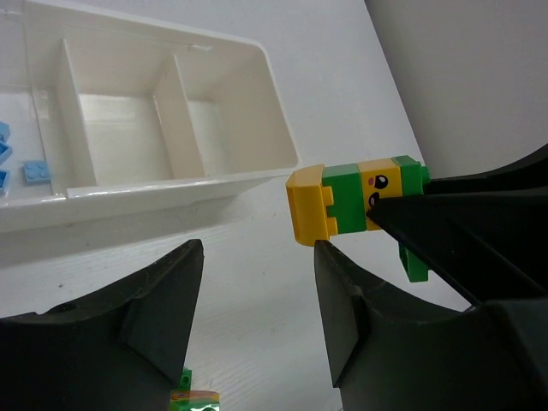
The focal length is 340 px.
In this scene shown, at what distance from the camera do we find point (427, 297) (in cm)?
54.7

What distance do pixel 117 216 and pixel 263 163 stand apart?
15.0cm

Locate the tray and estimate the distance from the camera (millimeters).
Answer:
(184, 190), 259 millimeters

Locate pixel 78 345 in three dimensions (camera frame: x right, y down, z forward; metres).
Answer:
(-0.032, 0.022, 0.054)

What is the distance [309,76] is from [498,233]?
430 mm

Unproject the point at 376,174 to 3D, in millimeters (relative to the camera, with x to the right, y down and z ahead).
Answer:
(49, -18, 165)

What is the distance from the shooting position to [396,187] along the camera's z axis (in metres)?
0.166

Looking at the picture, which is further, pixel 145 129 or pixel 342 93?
pixel 342 93

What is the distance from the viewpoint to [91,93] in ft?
1.016

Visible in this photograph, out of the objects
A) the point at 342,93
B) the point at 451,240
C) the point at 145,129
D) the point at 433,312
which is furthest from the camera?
the point at 342,93

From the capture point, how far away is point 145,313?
0.083m

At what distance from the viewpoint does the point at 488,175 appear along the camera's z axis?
188mm

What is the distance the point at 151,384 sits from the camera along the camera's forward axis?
0.087m

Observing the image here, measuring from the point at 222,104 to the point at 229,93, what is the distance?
1.8cm

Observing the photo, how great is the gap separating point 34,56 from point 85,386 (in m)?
0.288

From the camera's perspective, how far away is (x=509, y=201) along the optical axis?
0.149 metres

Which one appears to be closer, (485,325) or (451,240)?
(485,325)

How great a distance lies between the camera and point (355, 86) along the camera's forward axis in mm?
593
